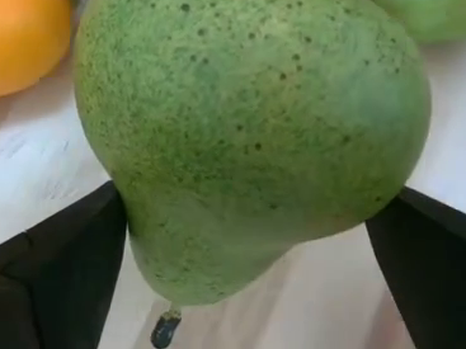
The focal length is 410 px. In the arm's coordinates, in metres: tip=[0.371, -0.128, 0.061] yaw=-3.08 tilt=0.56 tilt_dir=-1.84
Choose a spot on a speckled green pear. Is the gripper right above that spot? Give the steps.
Speckled green pear: at (252, 97)
Where the gripper would land: (243, 199)
Offset right in the picture ≈ -0.012 m, after correcting for the viewing angle (in raw pixels, the point is right of the landing spot)
Offset up in the picture ≈ 0.016 m
Picture right, in the arm's axes = (cos(yaw), sin(yaw)) = (cos(-3.08), sin(-3.08)) = (-0.998, -0.062)
Picture up, in the arm's axes = (-sin(yaw), cos(yaw)) = (0.062, -0.998)
Move = offset right × picture right + offset up × picture up = -0.012 × (-0.998, -0.062) + 0.016 × (0.062, -0.998) = (0.013, -0.015) m
New position = tip + move = (0.371, -0.128) + (0.013, -0.015) = (0.384, -0.143) m
Length of the move = √(0.013² + (-0.015)²) = 0.01985 m
Lined up (within 0.02 m)? 0.01985 < 0.02, so yes
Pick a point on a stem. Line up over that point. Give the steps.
Stem: at (164, 328)
Where the gripper would land: (243, 199)
Offset right in the picture ≈ -0.014 m
Offset up in the picture ≈ -0.050 m
Picture right, in the arm's axes = (cos(yaw), sin(yaw)) = (cos(-3.08), sin(-3.08)) = (-0.998, -0.062)
Picture up, in the arm's axes = (-sin(yaw), cos(yaw)) = (0.062, -0.998)
Move = offset right × picture right + offset up × picture up = -0.014 × (-0.998, -0.062) + (-0.050) × (0.062, -0.998) = (0.011, 0.051) m
New position = tip + move = (0.371, -0.128) + (0.011, 0.051) = (0.382, -0.077) m
Length of the move = √(0.011² + 0.051²) = 0.052 m
Lined up already (within 0.02 m)? 0.052 ≥ 0.02, so no
